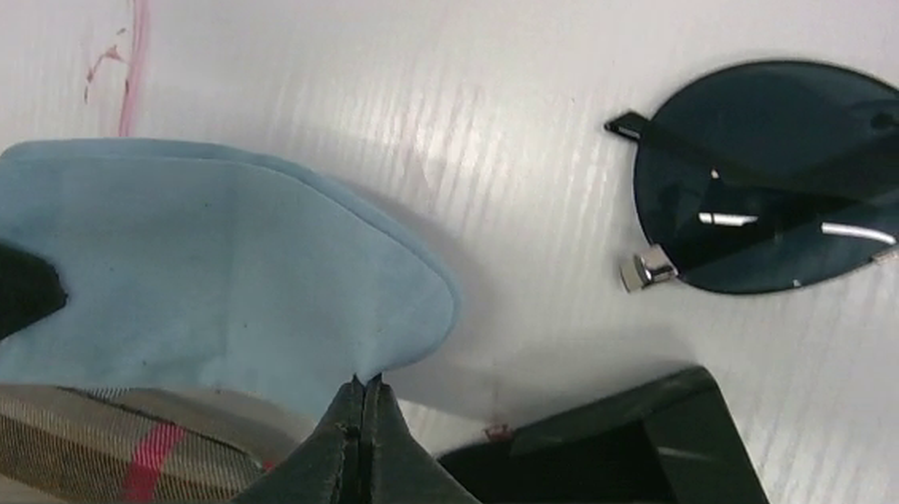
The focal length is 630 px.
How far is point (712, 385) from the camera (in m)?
0.14
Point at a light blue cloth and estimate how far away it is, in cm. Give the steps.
Pixel: (218, 266)
Edges: (42, 257), (459, 300)
Size in the image = sqrt((459 - 42)^2 + (300 - 257)^2) = 419 px
True size ≈ 9.8 cm
Distance from the camera = focal length * true size / size in the image = 630 * 9.8 / 419 = 14.7 cm
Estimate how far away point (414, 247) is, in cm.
14.1
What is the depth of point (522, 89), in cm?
16.9
